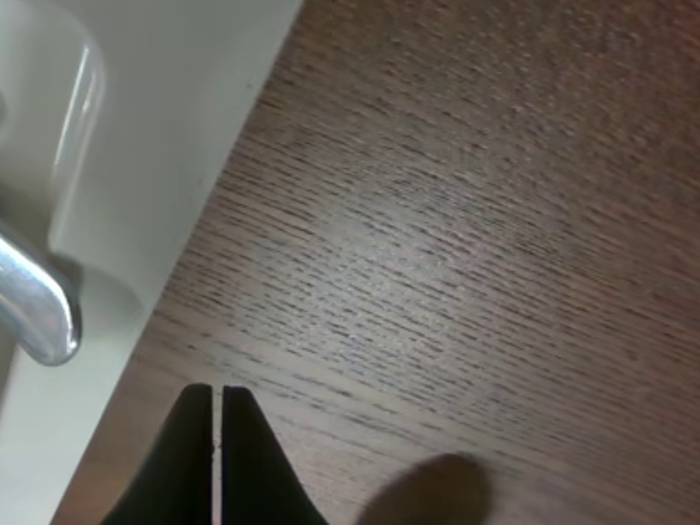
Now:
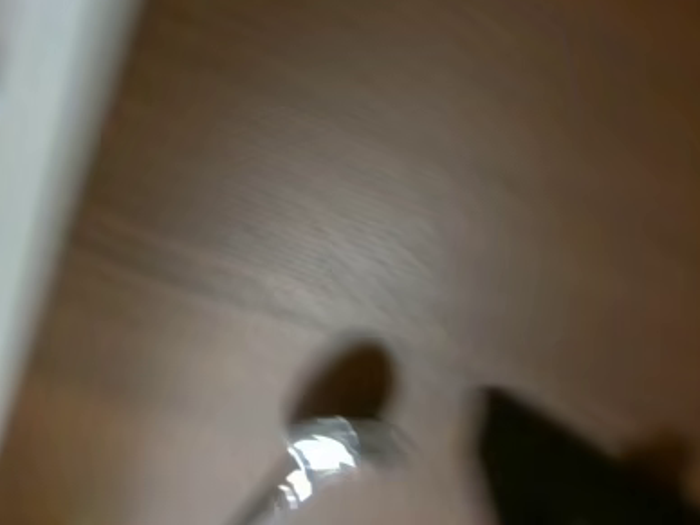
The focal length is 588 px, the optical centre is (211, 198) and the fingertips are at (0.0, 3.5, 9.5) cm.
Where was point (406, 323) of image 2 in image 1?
[527, 455]
